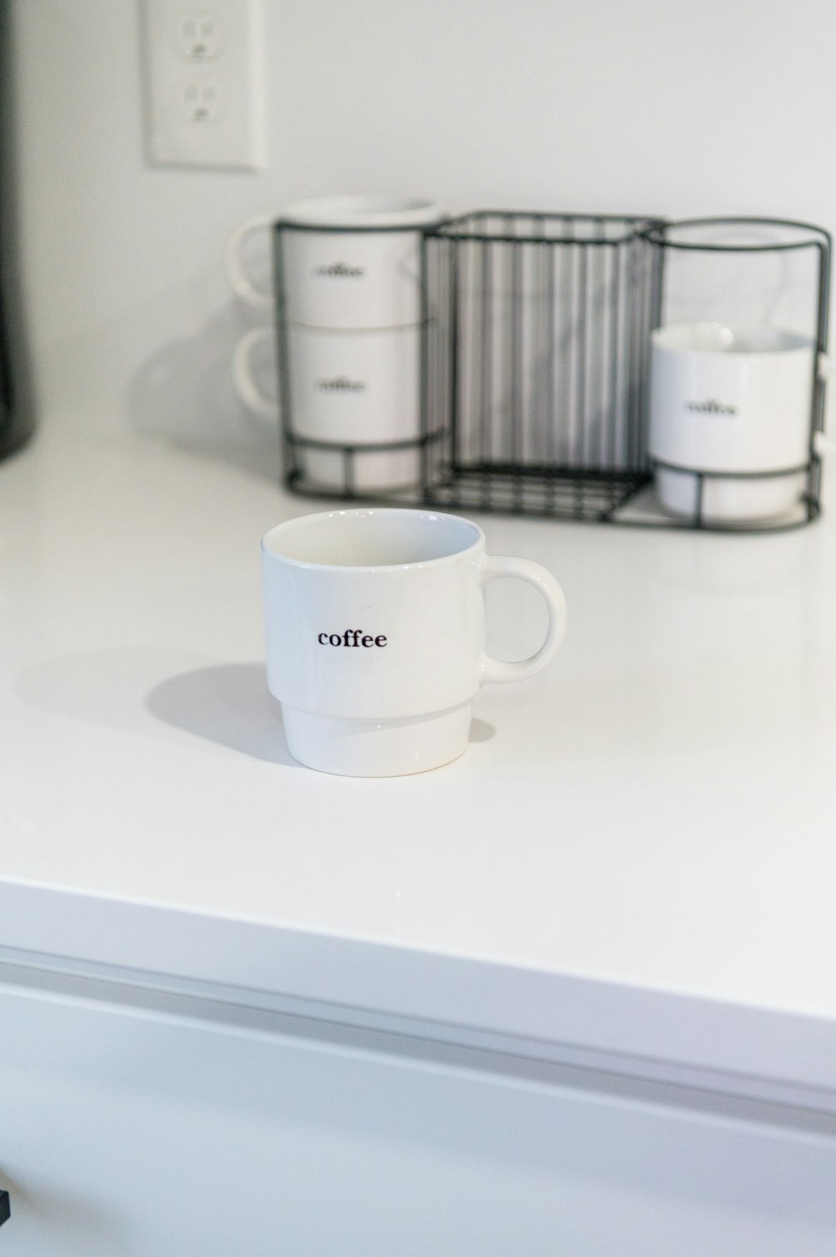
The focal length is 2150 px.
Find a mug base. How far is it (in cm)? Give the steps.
Location: (374, 743)
Edges: (287, 743), (466, 741)
Apparent size = sqrt((466 - 287)^2 + (743 - 741)^2) = 179 px
Physical size: about 6.8 cm
Depth = focal length * physical size / apparent size = 2150 * 6.8 / 179 = 81.7 cm
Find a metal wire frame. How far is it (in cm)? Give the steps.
Location: (568, 372)
Edges: (282, 402), (825, 339)
Apparent size = sqrt((825 - 282)^2 + (402 - 339)^2) = 547 px
Physical size: about 31.9 cm
Depth = focal length * physical size / apparent size = 2150 * 31.9 / 547 = 125.4 cm
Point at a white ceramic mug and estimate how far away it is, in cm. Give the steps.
Location: (384, 636)
Edges: (312, 767), (456, 515)
Apparent size = sqrt((456 - 312)^2 + (767 - 515)^2) = 290 px
Physical size: about 10.9 cm
Depth = focal length * physical size / apparent size = 2150 * 10.9 / 290 = 80.8 cm
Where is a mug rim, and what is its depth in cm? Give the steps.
Location: (371, 512)
Edges: (263, 539), (484, 537)
Apparent size = sqrt((484 - 263)^2 + (539 - 537)^2) = 221 px
Physical size: about 8.8 cm
Depth = focal length * physical size / apparent size = 2150 * 8.8 / 221 = 85.6 cm
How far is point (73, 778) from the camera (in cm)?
82.5
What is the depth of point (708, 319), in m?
1.224
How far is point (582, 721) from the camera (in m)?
0.874
